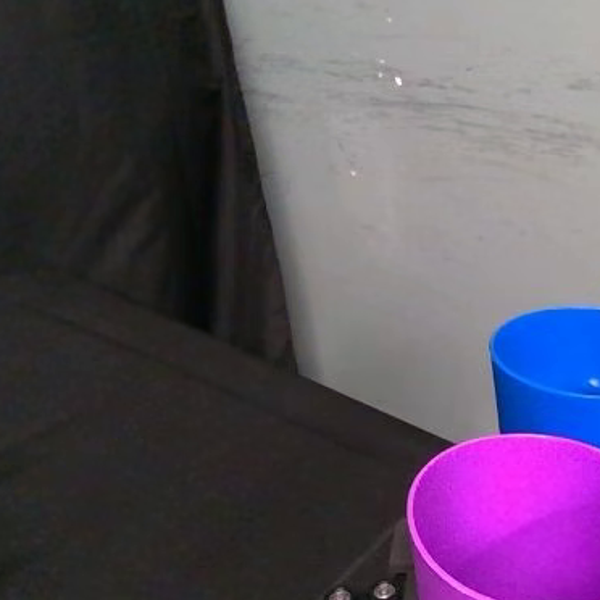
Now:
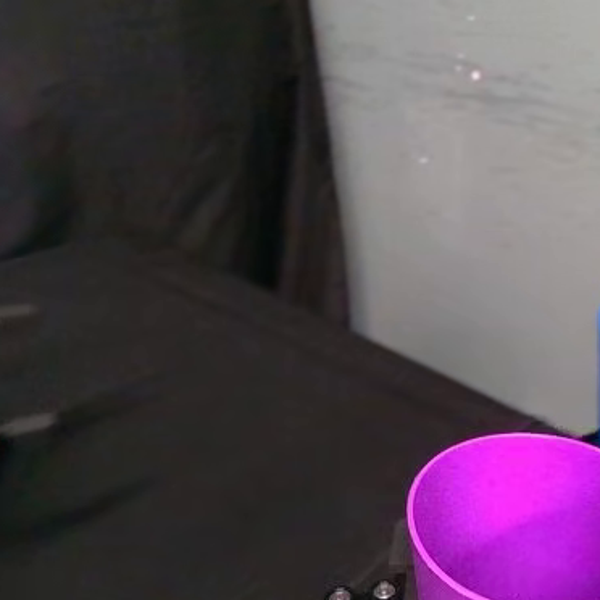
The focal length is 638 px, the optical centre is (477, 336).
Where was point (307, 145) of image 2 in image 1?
[231, 164]
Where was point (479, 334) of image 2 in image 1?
[426, 352]
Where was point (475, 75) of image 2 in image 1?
[397, 80]
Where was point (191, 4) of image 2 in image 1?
[86, 18]
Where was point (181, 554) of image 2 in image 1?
out of view
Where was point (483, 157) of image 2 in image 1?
[414, 166]
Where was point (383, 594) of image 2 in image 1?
on the gripper
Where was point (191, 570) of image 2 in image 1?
out of view
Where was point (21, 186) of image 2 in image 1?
out of view
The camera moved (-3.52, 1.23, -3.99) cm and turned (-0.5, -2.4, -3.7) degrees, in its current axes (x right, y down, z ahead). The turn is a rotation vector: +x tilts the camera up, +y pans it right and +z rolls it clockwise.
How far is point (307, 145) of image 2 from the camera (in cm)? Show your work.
In image 1: (231, 164)
Lens distortion: small
Corrected for the turn = (231, 164) rotated by (0.5, 2.4, 3.7) degrees = (272, 146)
Shift in x = 272 - 307 = -35 px
Pixels from centre = 272 - 477 = -205 px
Depth = (focal length · move right - pixels from centre · move ahead) / shift = (638 · (-3.52) - (-205) · (-3.99)) / (-35) = (-2245.76 - 817.95) / (-35) = -3063.71 / (-35) = 87.5 cm
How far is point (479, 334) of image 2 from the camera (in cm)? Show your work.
In image 1: (426, 352)
Lens distortion: small
Corrected for the turn = (426, 352) rotated by (0.5, 2.4, 3.7) degrees = (452, 344)
Shift in x = 452 - 479 = -27 px
Pixels from centre = 452 - 477 = -25 px
Depth = (focal length · move right - pixels from centre · move ahead) / shift = (638 · (-3.52) - (-25) · (-3.99)) / (-27) = (-2245.76 - 99.75) / (-27) = -2345.51 / (-27) = 86.9 cm
